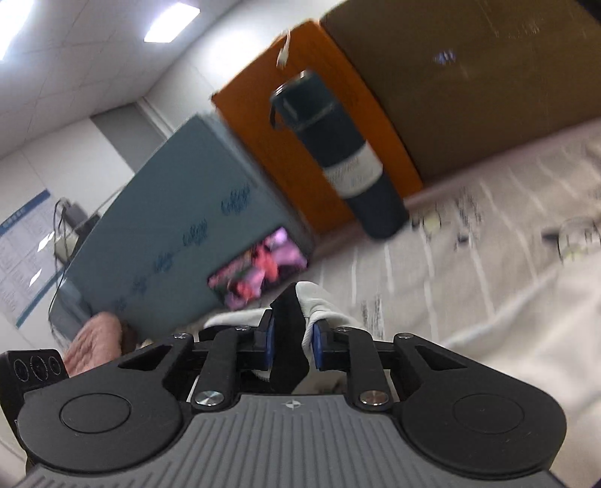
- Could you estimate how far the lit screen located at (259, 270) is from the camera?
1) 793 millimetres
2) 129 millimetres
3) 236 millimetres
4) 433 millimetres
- 4
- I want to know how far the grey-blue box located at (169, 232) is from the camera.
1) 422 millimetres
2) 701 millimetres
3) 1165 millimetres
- 1
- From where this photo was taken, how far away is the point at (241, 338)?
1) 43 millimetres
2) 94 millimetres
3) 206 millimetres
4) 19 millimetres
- 2
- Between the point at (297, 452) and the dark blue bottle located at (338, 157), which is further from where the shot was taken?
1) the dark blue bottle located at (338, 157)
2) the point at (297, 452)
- 1
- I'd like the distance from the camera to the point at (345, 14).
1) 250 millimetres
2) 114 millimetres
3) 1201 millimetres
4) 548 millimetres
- 1
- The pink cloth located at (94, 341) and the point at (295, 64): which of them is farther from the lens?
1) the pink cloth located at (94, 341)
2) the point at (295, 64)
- 1
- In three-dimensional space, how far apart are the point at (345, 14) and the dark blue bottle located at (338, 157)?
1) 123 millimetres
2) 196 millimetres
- 2
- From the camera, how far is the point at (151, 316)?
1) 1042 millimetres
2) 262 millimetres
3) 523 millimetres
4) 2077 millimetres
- 3
